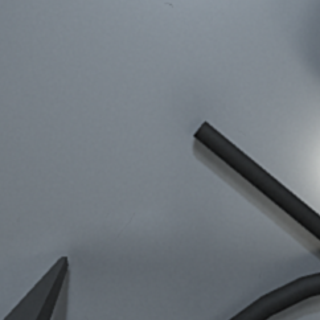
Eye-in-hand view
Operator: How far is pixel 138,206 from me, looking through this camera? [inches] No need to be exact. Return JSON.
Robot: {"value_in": 5}
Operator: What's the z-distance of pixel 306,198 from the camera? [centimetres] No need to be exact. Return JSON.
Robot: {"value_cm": 13}
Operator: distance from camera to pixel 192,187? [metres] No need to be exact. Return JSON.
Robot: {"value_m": 0.14}
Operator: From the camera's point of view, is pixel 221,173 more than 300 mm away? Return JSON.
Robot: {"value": false}
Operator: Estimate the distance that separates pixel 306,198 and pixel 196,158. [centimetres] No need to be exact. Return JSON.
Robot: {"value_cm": 4}
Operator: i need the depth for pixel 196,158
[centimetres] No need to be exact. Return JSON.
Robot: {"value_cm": 13}
